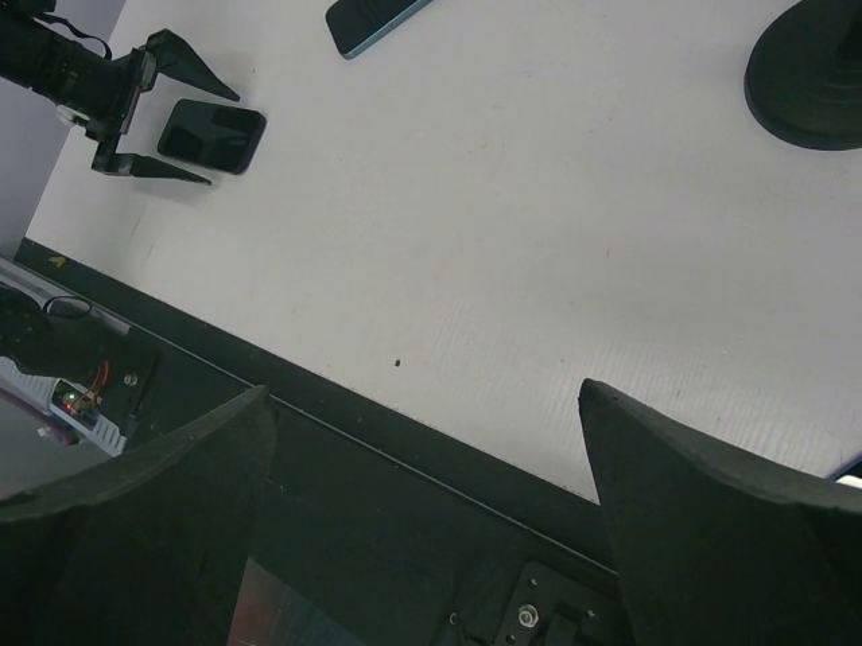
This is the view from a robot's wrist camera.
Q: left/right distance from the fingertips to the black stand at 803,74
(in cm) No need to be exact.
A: 24 centimetres to the right
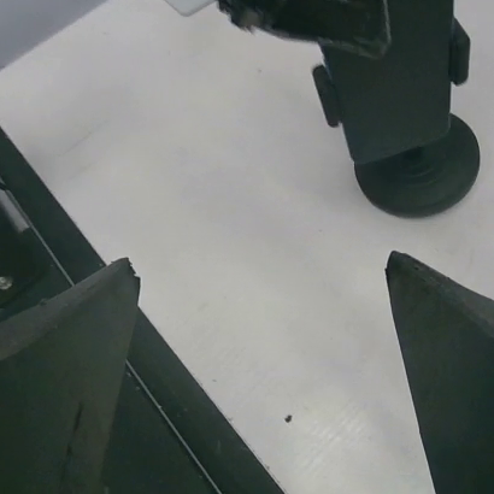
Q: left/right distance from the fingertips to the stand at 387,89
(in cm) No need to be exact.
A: 7 centimetres to the right
